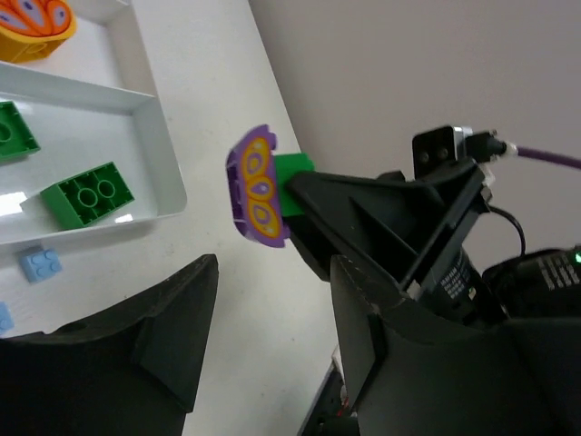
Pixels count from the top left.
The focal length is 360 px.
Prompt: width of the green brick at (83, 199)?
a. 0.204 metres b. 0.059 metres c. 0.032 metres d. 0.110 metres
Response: c.

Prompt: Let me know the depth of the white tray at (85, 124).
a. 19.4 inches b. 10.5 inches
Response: b.

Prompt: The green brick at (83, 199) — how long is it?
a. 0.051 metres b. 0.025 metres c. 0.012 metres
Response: a.

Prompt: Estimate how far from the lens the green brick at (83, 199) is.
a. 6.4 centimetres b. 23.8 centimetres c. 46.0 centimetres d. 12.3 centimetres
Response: b.

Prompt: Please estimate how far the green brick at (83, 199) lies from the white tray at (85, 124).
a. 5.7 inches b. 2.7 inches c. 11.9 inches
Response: b.

